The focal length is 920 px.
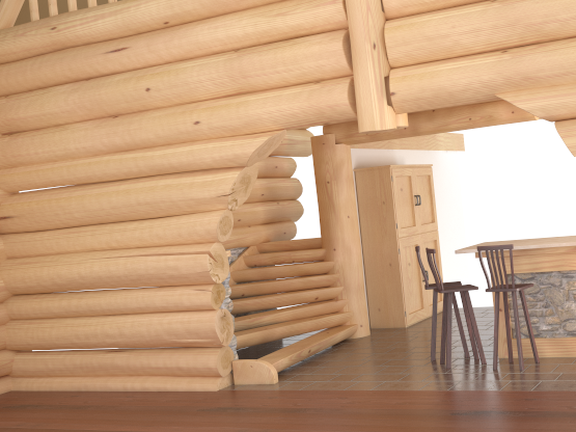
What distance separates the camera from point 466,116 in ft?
39.6

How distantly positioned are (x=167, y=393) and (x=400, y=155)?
6.82 m

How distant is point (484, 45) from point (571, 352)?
3.59 meters

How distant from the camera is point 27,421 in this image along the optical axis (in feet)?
31.4

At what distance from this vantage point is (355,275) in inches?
515

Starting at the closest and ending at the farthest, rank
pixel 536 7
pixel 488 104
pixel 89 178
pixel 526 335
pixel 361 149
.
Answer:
pixel 536 7, pixel 526 335, pixel 89 178, pixel 488 104, pixel 361 149

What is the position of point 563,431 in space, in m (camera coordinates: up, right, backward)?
(-1.66, 2.12, -7.03)

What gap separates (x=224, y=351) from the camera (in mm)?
10287

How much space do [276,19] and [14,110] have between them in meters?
3.74

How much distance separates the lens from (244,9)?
9.96 metres

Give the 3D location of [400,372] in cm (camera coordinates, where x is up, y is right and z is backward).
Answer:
(-172, 124, -1011)

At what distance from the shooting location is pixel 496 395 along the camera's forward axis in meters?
8.50

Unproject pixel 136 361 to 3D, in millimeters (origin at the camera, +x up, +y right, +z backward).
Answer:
(-1692, -1756, -10686)

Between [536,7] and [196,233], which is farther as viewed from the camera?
[196,233]

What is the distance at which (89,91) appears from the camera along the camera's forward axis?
35.3 feet

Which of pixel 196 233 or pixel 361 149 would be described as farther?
pixel 361 149

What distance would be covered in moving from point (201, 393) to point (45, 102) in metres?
3.97

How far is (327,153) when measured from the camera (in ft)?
42.7

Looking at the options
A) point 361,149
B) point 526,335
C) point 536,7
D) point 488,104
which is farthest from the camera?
point 361,149

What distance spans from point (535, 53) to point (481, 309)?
275 inches

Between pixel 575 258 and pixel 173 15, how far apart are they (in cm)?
514

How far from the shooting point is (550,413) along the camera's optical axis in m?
7.60
